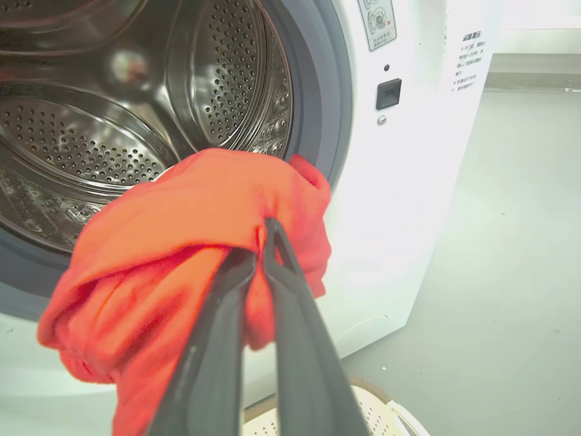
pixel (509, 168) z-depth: 96 centimetres
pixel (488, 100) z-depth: 131 centimetres
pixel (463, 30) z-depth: 23 centimetres
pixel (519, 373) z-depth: 53 centimetres
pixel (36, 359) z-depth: 26 centimetres
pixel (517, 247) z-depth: 73 centimetres
